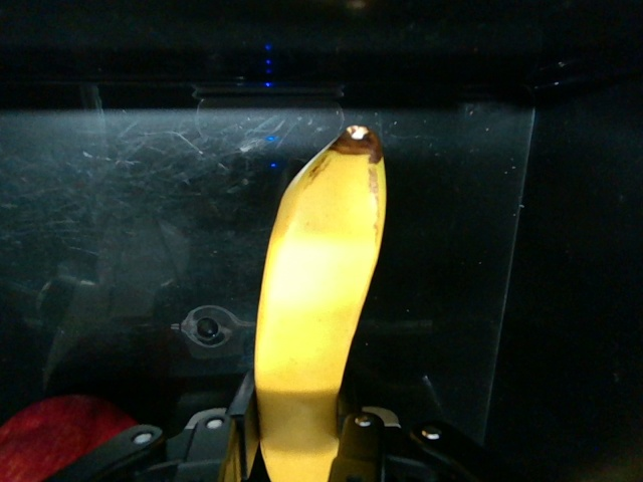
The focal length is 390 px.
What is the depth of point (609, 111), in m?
0.138
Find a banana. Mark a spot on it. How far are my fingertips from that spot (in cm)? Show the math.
Where the fingertips would meet: pixel (300, 392), depth ≈ 16.4 cm
Banana: pixel (329, 223), depth ≈ 12.5 cm
Ahead = object depth - fingertip depth = 12.5 - 16.4 = -3.9 cm
Right of the fingertips ≈ 1.2 cm
Down from the fingertips ≈ -6.9 cm
Distance = sqrt(ahead^2 + right^2 + down^2) = sqrt((-3.9)^2 + 1.2^2 + (-6.9)^2) = 8.0 cm
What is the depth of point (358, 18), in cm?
11.8
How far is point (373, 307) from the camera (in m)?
0.188
